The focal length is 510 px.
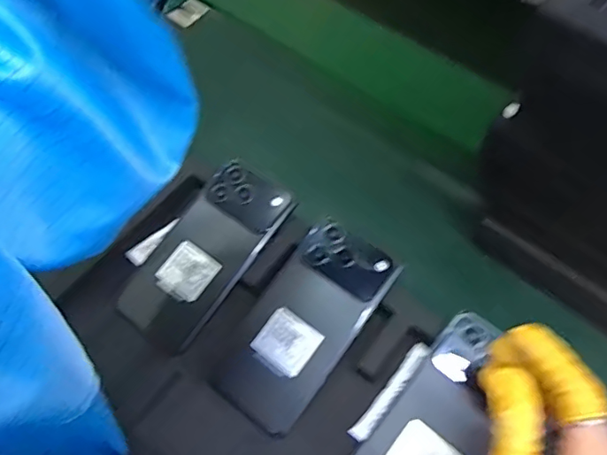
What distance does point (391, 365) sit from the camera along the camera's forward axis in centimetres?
39.4

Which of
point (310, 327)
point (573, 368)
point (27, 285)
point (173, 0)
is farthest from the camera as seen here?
point (173, 0)

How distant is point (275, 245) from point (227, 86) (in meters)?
0.358

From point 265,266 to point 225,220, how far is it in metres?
0.053

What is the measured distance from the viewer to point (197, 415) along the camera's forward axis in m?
0.373

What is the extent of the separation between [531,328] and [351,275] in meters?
0.147

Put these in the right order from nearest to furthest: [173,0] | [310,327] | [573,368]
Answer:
[573,368]
[310,327]
[173,0]

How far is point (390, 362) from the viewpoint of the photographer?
15.53 inches

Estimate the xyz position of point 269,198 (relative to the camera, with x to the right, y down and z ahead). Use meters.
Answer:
(-0.028, -0.024, 0.425)

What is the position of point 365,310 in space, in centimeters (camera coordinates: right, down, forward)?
(4.7, 6.2, 38.4)

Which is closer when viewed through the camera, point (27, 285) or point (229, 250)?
point (27, 285)

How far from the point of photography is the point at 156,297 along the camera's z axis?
0.410 metres

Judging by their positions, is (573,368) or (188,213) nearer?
(573,368)

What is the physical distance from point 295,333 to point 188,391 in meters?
0.089

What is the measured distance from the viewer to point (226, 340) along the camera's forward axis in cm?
39.2

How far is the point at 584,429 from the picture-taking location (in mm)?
234

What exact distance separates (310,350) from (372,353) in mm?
46

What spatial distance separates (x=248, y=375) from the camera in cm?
38.0

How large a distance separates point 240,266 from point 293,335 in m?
0.071

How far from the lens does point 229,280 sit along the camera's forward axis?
0.409 meters

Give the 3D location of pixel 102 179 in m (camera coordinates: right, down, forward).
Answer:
(-0.077, -0.018, 0.196)

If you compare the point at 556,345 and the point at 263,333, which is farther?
the point at 263,333

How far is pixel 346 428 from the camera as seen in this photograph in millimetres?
373
